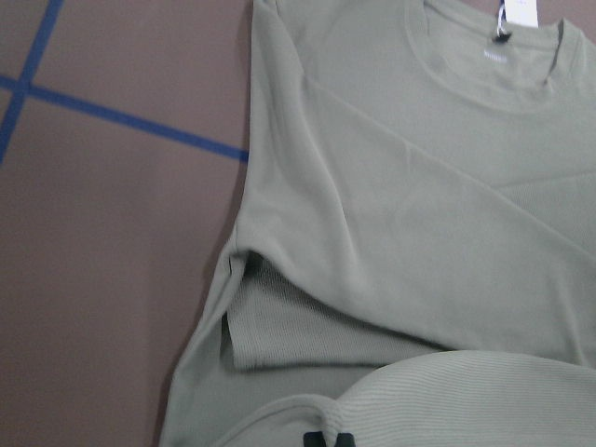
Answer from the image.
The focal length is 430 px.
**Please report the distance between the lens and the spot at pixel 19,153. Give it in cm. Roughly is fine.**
about 32cm

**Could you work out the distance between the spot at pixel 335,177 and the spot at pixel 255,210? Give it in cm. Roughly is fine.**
about 8cm

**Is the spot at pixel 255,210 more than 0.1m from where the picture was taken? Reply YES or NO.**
YES

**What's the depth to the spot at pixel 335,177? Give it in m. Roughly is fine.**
about 0.38m

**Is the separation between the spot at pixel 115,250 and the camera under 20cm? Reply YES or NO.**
NO

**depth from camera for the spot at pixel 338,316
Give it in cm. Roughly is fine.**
about 36cm

